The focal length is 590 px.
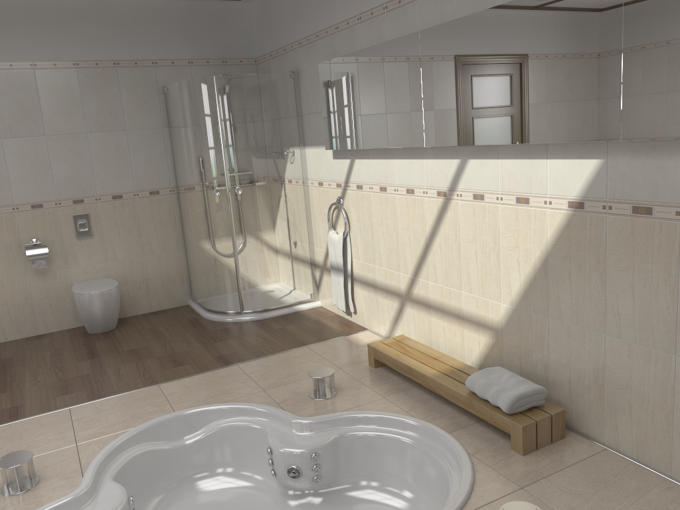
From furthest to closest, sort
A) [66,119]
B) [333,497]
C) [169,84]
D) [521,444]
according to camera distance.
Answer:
[169,84], [66,119], [333,497], [521,444]

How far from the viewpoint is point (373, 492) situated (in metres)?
2.94

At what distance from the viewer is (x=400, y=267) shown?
148 inches

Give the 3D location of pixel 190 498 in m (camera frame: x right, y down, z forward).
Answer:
(-0.78, 1.27, 3.07)

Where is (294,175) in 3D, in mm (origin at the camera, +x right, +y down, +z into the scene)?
(-364, -635, 4713)

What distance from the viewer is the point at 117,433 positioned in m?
3.01

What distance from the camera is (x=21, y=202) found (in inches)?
181

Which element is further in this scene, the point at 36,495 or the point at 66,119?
the point at 66,119

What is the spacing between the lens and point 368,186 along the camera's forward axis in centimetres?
395

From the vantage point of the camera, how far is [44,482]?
261 cm

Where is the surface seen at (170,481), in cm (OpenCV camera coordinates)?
(-89, 119, 309)

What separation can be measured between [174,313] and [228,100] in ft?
6.21

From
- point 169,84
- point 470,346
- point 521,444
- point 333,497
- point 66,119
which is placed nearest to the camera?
point 521,444

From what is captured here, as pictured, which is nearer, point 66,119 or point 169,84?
point 66,119

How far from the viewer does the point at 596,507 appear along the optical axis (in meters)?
2.15

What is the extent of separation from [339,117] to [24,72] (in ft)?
8.18

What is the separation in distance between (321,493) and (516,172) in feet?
6.00

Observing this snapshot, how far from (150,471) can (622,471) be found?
2205 mm

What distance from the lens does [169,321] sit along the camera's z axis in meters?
4.89

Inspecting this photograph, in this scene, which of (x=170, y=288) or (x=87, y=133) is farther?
(x=170, y=288)

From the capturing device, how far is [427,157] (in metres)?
3.33

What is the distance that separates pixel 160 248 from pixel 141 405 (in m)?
2.10

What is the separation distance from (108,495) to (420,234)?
6.94ft
